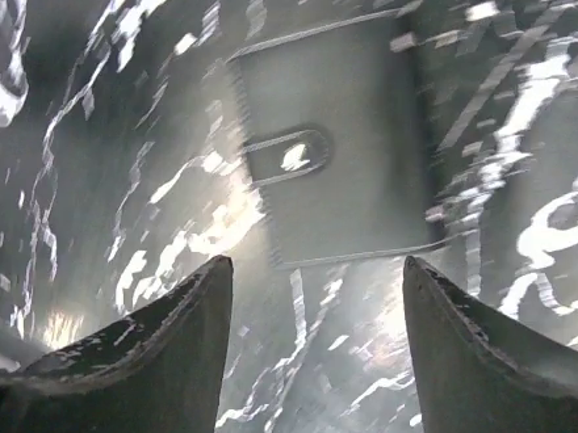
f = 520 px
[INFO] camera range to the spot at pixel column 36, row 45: 27.2cm
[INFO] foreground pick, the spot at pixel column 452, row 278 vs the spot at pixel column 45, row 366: the spot at pixel column 45, row 366
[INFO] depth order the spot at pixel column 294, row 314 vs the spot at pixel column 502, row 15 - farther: the spot at pixel column 294, row 314
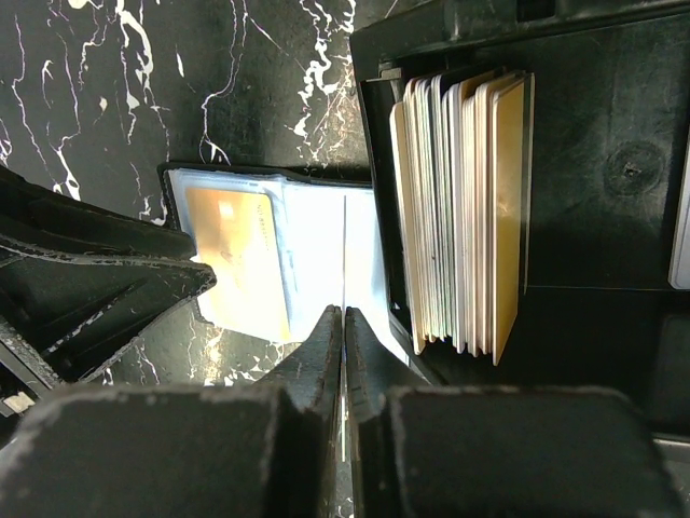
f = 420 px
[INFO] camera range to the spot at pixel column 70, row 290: 16.9cm
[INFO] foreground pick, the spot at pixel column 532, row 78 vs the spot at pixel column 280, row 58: the spot at pixel column 532, row 78
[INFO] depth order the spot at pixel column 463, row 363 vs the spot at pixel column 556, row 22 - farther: the spot at pixel column 463, row 363
